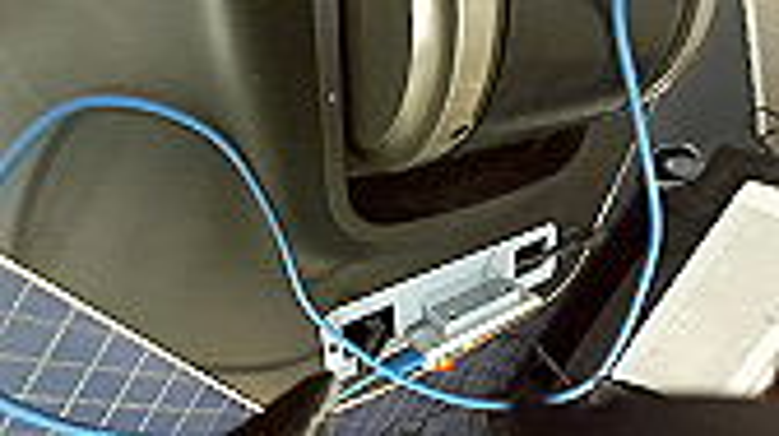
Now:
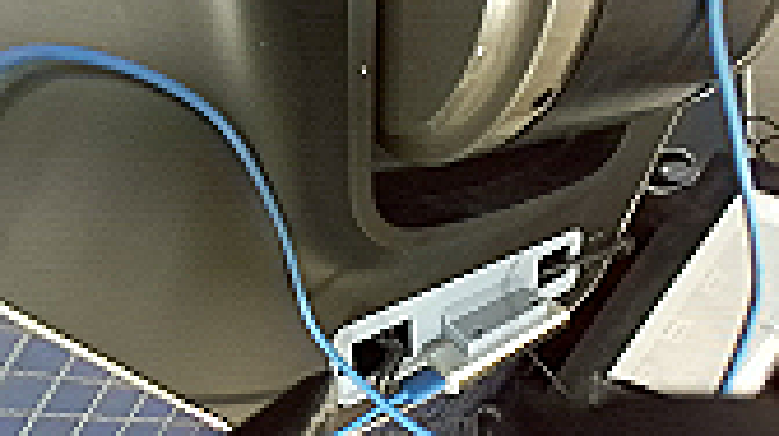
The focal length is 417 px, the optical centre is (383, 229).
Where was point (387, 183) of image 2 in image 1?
[365, 185]
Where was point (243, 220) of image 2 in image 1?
[244, 220]
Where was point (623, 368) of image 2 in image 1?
[627, 364]
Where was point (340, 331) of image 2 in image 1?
[328, 315]
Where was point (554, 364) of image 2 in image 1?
[561, 357]
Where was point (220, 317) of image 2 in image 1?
[228, 300]
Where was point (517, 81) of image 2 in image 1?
[440, 108]
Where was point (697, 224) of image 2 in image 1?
[702, 218]
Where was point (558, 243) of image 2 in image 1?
[536, 234]
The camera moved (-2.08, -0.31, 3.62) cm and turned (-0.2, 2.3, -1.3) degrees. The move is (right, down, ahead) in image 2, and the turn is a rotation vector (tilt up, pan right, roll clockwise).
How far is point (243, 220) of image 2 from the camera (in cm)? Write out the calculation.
Same point in image 1: (244, 220)
Lens distortion: small
Corrected for the turn = (244, 220) rotated by (0.2, -2.3, 1.3) degrees = (225, 215)
Shift in x = 225 - 243 = -18 px
Pixels from centre = 225 - 383 = -158 px
Depth = (focal length * move right - pixels from centre * move ahead) / shift = (417 * (-2.08) - (-158) * 3.62) / (-18) = (-867.36 - (-571.96)) / (-18) = -295.4 / (-18) = 16.4 cm
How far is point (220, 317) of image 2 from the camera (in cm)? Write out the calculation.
Same point in image 1: (228, 300)
Lens distortion: small
Corrected for the turn = (228, 300) rotated by (0.2, -2.3, 1.3) degrees = (207, 296)
Shift in y = 296 - 317 = -21 px
Pixels from centre = 296 - 229 = 67 px
Depth = (focal length * move down - pixels from centre * move ahead) / shift = (417 * (-0.31) - 67 * 3.62) / (-21) = (-129.27 - 242.54) / (-21) = -371.81 / (-21) = 17.7 cm
